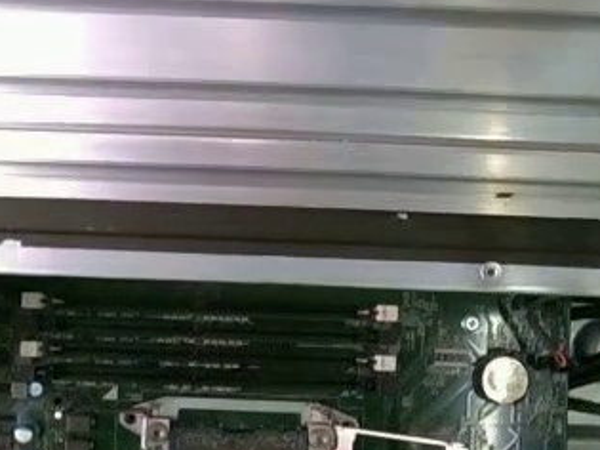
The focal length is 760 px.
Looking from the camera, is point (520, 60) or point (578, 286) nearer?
point (578, 286)

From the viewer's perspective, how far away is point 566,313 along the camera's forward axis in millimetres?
339

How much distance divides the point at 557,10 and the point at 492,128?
0.065 m

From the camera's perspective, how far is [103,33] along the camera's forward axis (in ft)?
1.176

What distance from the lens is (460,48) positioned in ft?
1.225

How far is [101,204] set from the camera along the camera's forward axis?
0.178 meters

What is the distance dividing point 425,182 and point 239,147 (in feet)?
0.291

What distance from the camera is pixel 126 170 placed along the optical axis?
35.2cm

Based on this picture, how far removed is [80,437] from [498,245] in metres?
0.206

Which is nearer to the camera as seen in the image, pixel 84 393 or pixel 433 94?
pixel 84 393

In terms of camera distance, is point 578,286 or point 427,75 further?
point 427,75

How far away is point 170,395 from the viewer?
1.044 feet

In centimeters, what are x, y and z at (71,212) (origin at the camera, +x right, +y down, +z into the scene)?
(-5.4, -0.3, 17.7)

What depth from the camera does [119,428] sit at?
315 millimetres

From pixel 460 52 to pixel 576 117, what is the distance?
6.3 centimetres

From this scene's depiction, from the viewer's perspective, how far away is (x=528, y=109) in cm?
37.3

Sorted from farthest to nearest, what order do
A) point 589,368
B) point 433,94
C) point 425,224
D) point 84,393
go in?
point 433,94 → point 589,368 → point 84,393 → point 425,224

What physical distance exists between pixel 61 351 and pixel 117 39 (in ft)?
0.489

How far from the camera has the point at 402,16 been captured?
0.373 m

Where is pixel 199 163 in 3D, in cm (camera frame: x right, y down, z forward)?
(-4.8, -2.9, 35.5)

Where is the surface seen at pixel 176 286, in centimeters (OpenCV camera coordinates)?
(-5.4, 2.7, 32.3)

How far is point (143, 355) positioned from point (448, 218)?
0.585 ft

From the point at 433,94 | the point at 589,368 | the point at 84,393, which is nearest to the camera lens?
the point at 84,393
